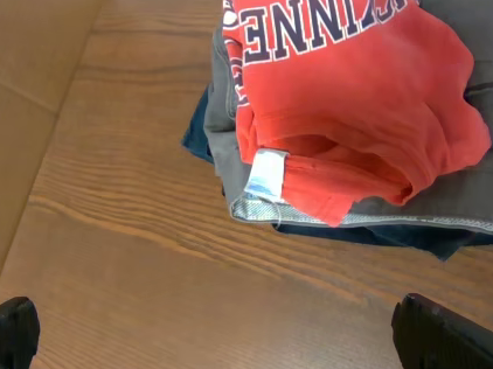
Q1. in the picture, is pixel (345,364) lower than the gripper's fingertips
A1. yes

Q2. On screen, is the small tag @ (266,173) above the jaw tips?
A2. yes

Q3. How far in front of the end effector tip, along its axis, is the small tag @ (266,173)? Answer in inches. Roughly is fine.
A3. 7 inches

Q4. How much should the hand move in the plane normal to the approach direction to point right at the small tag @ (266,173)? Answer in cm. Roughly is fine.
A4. 4 centimetres right; 5 centimetres down

